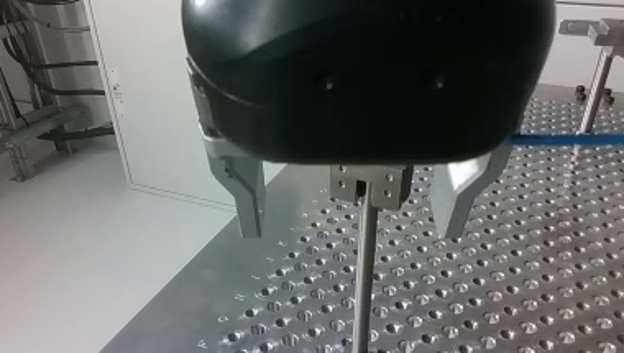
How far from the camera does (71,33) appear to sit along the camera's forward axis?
1821 mm

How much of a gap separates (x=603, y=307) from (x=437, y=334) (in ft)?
0.344

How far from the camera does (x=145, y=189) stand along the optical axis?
5.682ft

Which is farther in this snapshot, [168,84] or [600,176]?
[168,84]

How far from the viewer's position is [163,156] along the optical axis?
1619 mm

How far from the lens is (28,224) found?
159.2cm

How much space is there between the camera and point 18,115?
1.782 metres

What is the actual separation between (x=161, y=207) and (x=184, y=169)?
0.160m

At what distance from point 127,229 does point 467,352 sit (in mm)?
1445

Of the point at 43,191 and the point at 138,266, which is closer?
the point at 138,266

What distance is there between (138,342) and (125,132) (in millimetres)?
1469

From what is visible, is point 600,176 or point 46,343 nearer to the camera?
point 600,176

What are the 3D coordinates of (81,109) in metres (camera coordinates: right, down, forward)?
(-0.889, -0.259, 1.946)

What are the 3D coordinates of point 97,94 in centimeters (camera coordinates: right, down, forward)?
(-80.0, -30.6, 188.8)

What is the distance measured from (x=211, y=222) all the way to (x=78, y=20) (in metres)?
0.883

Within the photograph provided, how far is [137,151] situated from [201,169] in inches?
9.67

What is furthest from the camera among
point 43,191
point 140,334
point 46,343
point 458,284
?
point 43,191

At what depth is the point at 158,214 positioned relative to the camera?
1623 millimetres

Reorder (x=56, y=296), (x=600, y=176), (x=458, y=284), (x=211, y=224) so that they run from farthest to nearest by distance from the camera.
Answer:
(x=211, y=224) > (x=56, y=296) > (x=600, y=176) > (x=458, y=284)

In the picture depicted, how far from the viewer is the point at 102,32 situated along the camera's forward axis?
4.832 feet

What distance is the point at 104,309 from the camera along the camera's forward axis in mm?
1254

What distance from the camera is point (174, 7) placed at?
4.381 feet

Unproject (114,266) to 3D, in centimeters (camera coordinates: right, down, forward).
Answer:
(-55.6, 25.4, 139.8)
